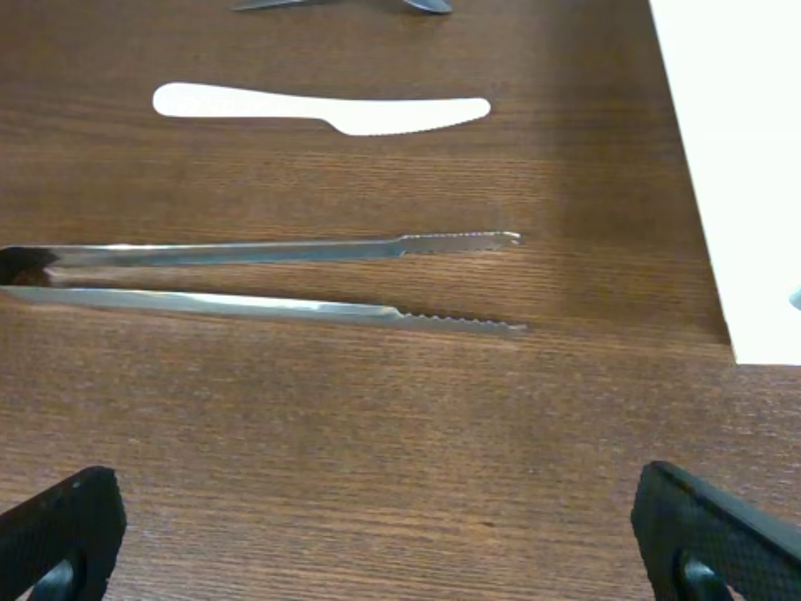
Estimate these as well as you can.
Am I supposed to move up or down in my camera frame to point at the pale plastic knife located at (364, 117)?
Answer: up
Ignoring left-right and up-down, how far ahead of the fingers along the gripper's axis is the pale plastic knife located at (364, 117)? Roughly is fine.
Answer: ~8 inches
